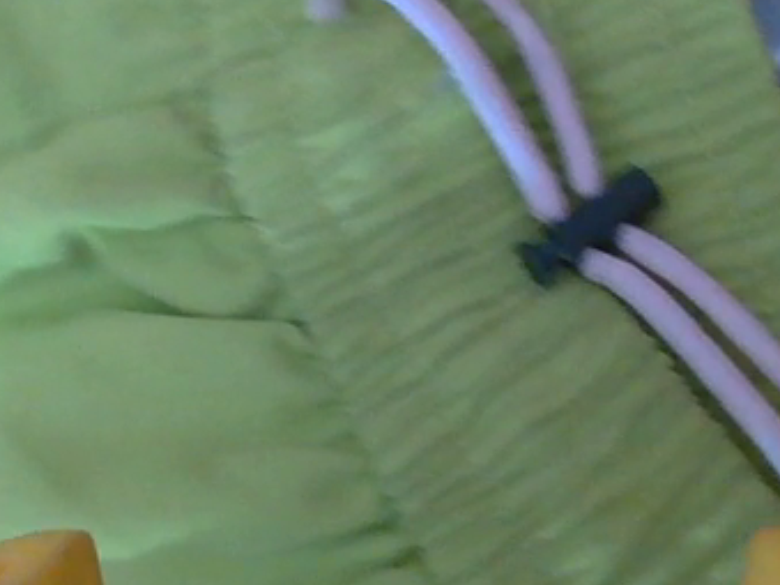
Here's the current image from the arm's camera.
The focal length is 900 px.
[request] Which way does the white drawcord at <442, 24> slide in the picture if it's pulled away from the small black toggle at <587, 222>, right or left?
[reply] left
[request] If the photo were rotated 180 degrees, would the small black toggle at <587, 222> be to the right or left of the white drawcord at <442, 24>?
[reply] left
